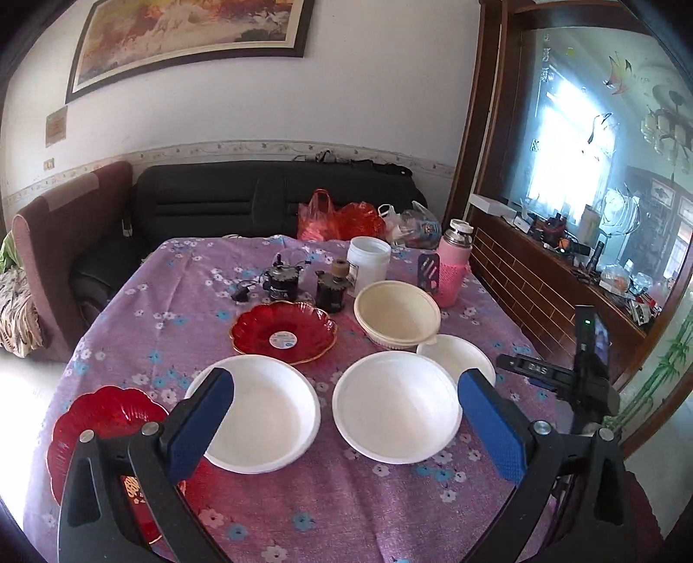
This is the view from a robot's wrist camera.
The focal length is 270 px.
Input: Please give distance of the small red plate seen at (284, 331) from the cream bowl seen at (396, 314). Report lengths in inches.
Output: 8.0 inches
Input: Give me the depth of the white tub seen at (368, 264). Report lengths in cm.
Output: 49.6 centimeters
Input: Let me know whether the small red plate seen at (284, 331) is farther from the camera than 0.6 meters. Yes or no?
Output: no
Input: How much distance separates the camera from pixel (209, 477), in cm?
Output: 21.2 centimeters
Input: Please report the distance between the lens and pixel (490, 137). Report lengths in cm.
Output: 117.2 centimeters
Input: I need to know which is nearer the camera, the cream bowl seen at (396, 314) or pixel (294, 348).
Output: pixel (294, 348)
